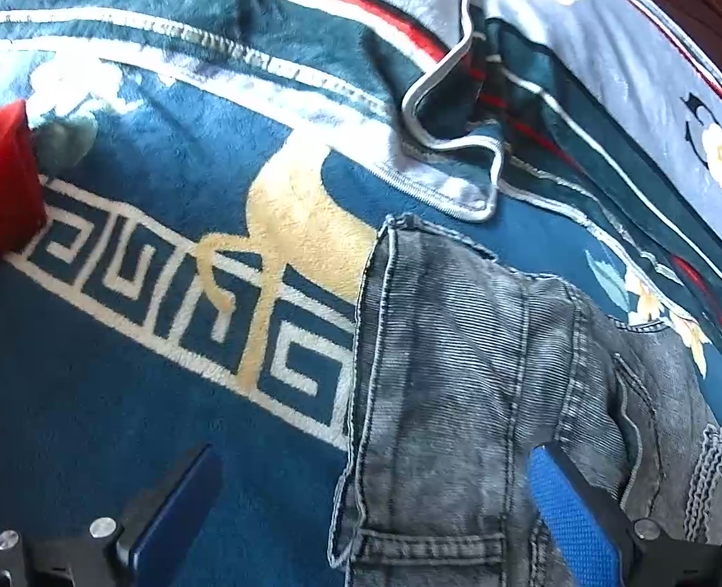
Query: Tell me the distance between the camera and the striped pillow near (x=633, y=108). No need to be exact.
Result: 29 cm
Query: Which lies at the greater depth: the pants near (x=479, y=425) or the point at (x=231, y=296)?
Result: The point at (x=231, y=296)
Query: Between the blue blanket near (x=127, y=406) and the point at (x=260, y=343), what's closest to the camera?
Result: The blue blanket near (x=127, y=406)
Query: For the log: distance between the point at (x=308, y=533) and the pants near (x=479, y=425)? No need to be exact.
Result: 8 cm
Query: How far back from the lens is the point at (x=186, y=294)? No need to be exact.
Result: 17 cm
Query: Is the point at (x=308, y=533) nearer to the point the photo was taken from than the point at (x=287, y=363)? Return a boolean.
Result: True
